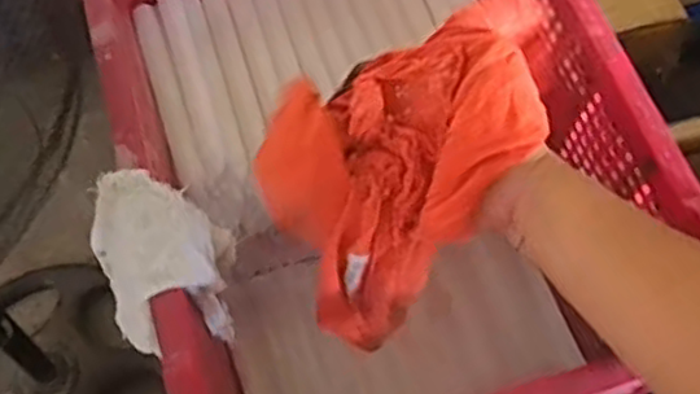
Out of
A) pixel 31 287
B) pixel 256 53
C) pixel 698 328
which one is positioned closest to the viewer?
pixel 698 328

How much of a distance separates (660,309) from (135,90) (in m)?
0.392

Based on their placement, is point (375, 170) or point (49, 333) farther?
point (49, 333)

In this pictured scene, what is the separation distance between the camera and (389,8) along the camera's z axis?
0.787 m

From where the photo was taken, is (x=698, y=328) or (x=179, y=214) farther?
(x=179, y=214)

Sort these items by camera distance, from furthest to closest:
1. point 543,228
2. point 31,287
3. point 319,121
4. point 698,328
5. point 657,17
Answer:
point 31,287
point 657,17
point 319,121
point 543,228
point 698,328

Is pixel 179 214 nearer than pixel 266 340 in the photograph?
Yes

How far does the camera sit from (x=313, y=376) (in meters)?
0.777

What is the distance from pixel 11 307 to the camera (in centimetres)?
142.0

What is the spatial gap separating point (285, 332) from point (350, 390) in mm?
84

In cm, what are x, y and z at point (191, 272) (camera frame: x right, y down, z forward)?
(-10.2, 4.9, 53.0)

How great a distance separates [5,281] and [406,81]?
1120 mm

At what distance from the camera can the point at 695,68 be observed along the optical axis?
1.575 meters

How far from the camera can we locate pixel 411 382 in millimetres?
765

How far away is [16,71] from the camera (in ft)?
4.626

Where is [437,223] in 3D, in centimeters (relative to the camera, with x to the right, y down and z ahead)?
(5.0, 1.5, 47.4)

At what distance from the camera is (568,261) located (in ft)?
1.520

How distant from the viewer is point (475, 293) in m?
0.807

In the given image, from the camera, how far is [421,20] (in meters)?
0.778

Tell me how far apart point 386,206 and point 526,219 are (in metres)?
0.083

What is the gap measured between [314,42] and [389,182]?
1.019ft

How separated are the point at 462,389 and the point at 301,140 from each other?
0.340 metres

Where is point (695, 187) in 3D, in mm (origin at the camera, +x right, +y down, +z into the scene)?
(222, -6, 537)
